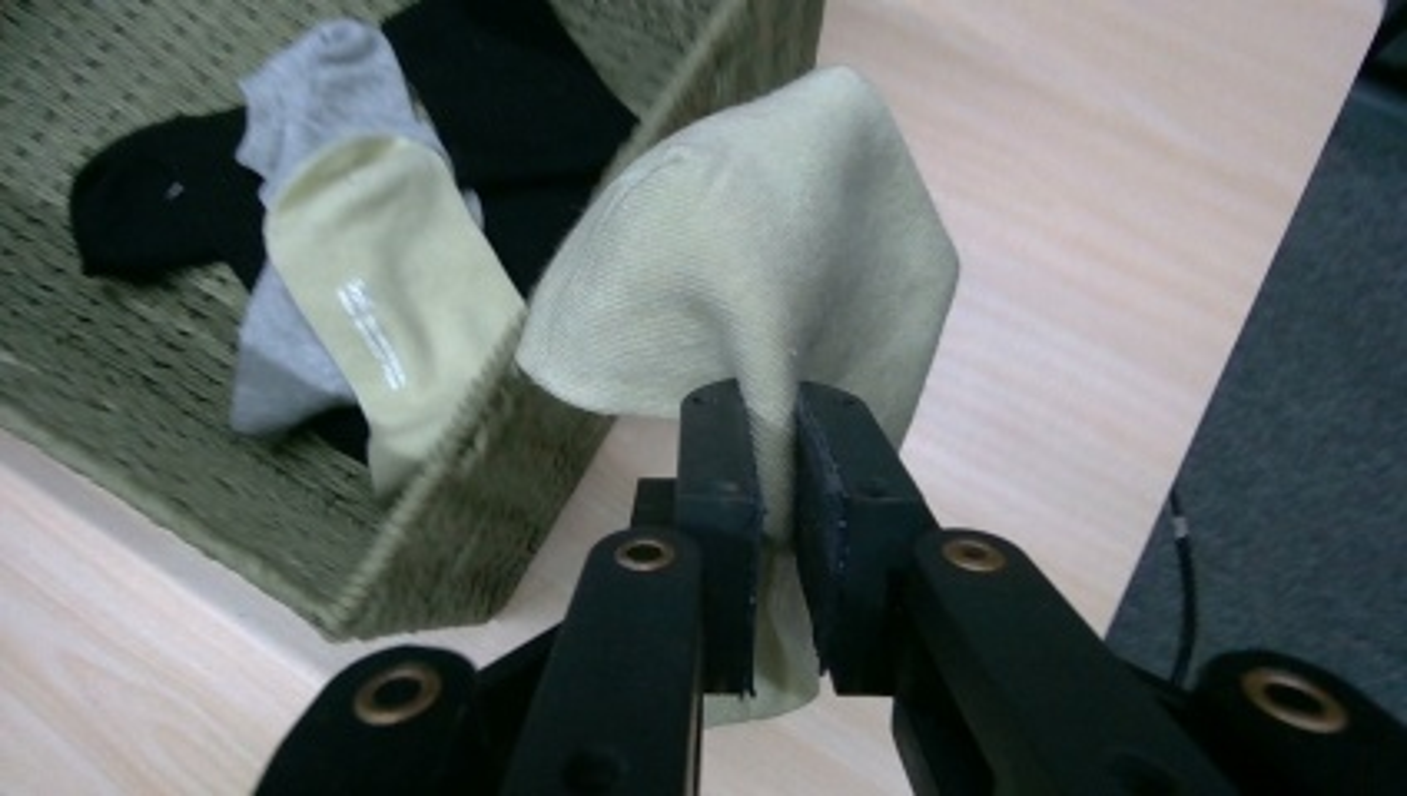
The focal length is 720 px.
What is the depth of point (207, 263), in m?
0.31
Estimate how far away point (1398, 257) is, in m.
0.95
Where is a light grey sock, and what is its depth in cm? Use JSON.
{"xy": [330, 94], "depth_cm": 30.9}
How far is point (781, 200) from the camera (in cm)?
11.0
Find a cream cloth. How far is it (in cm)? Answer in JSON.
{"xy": [383, 257], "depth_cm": 27.7}
